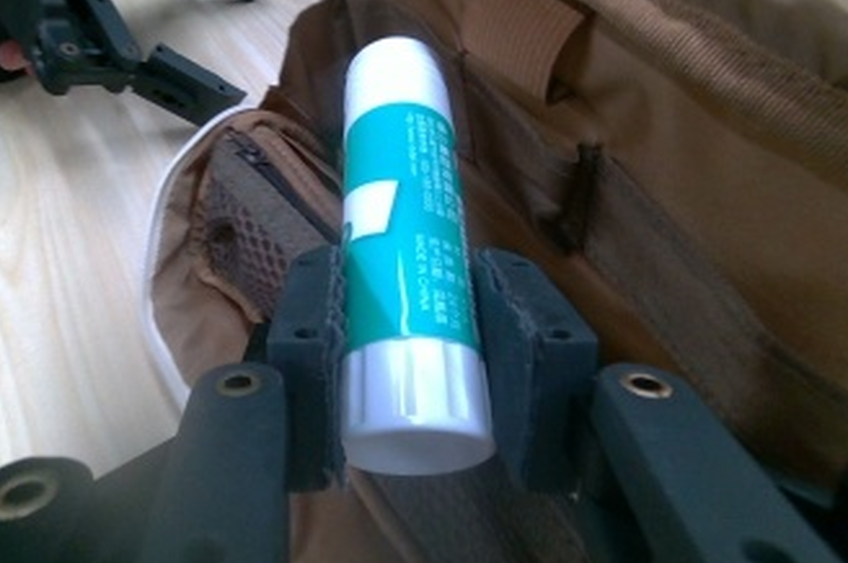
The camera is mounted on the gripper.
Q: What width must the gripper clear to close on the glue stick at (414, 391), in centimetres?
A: 2.3cm.
